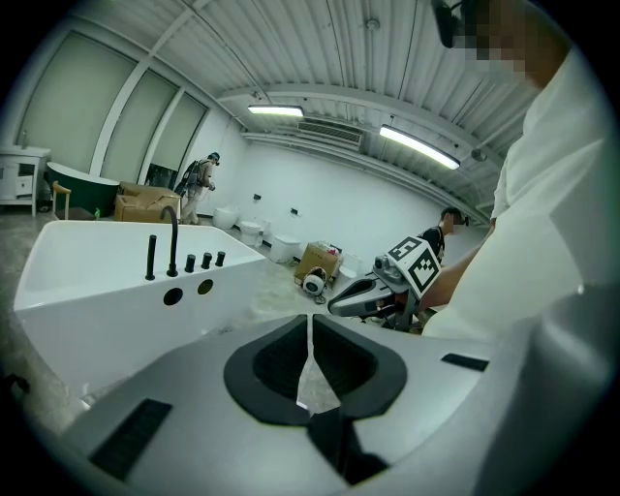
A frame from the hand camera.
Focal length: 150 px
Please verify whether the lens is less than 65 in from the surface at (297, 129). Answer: No.
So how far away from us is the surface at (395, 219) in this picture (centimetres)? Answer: 272.4 cm.
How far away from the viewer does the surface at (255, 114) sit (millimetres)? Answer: 2549 mm.
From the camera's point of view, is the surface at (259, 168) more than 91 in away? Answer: Yes.
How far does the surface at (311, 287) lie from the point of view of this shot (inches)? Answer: 80.7 in.
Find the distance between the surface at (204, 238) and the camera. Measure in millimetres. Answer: 1220 mm.
